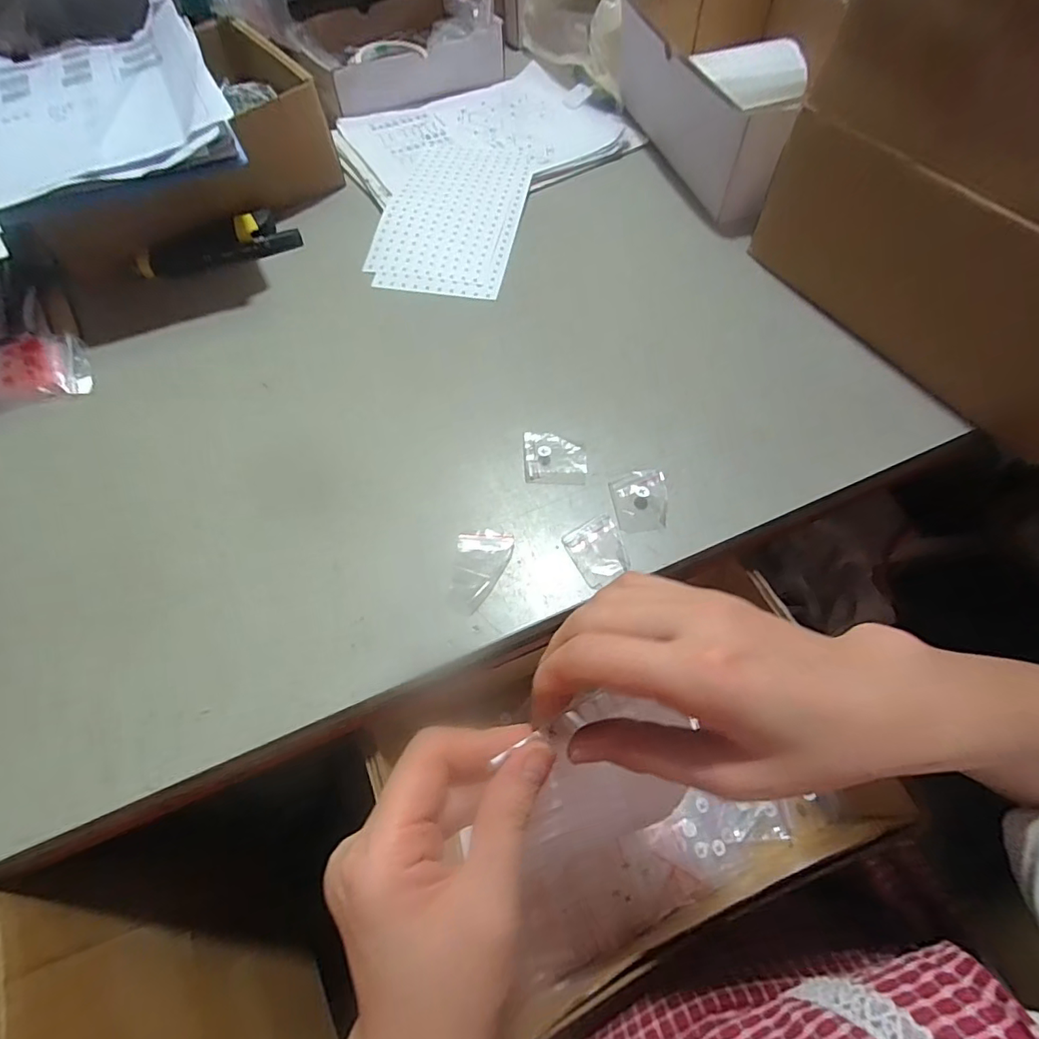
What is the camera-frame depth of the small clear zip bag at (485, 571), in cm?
34.4
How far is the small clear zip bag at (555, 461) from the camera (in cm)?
38.6
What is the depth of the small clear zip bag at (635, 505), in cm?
36.9
